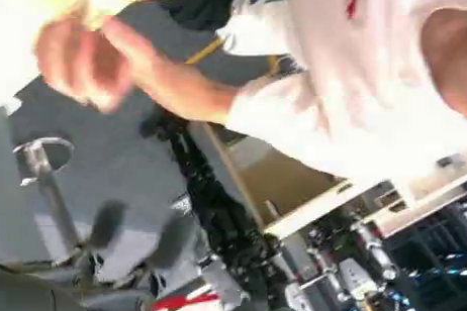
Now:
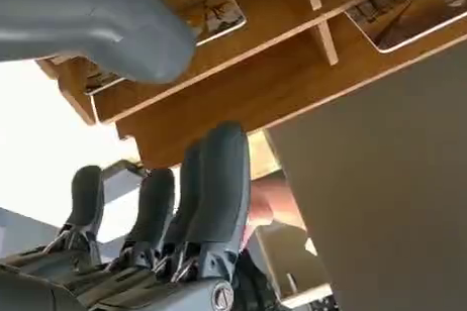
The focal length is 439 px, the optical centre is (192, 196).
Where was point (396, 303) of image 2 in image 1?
out of view
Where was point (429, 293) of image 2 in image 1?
out of view
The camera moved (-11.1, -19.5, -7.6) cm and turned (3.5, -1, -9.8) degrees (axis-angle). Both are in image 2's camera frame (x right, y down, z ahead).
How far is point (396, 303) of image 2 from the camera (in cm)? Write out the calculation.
Match in image 1: out of view, so can't triangulate
Depth ≈ 25.0 cm
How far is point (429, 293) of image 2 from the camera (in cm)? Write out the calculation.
Match in image 1: out of view, so can't triangulate
Depth ≈ 24.5 cm
